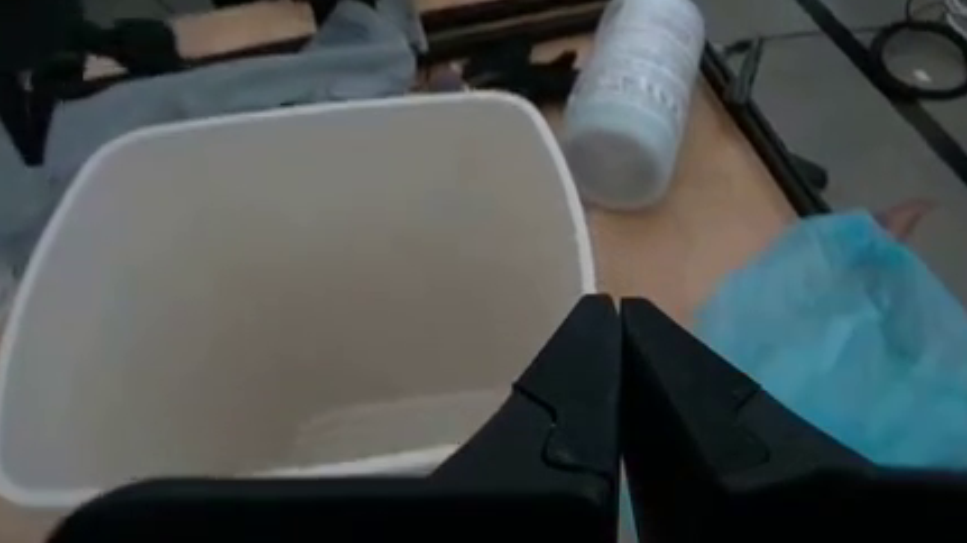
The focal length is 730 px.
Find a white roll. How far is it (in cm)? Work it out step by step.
Position in the image: (629, 102)
Edge pixels: (577, 82), (688, 109)
Size in pixels = sqrt((688 - 577)^2 + (109 - 82)^2) = 114 px
True size ≈ 10.1 cm
Distance from the camera = focal length * true size / size in pixels = 730 * 10.1 / 114 = 64.7 cm
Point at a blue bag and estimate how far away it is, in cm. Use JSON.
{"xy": [837, 324], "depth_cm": 43.1}
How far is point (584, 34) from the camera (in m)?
0.818
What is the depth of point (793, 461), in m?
0.061
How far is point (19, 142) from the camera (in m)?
0.485
